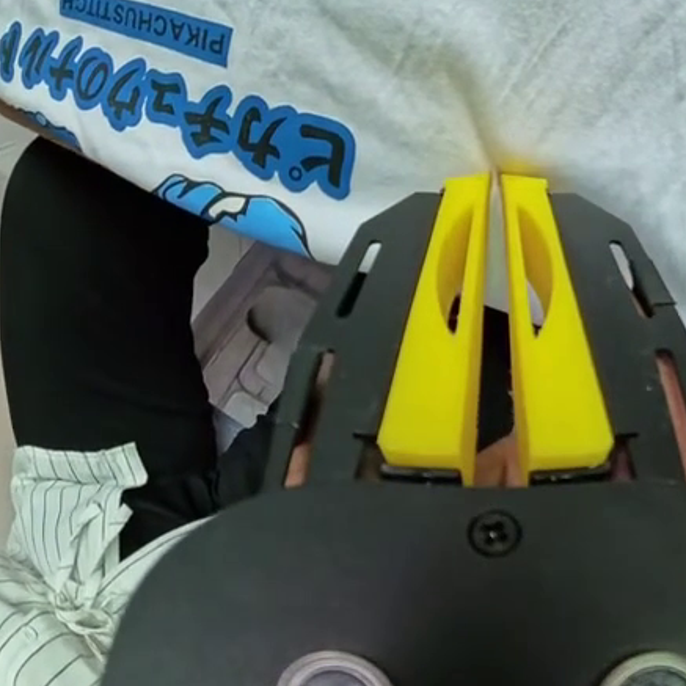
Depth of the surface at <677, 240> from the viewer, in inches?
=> Around 5.9 inches
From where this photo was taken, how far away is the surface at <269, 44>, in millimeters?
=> Around 183 millimeters
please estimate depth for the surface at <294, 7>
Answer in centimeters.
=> Around 16.7 centimeters
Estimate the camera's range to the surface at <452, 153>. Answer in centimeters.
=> Around 17.7 centimeters
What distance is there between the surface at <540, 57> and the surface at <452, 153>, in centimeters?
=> Around 5.8 centimeters
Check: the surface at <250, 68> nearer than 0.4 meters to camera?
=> Yes
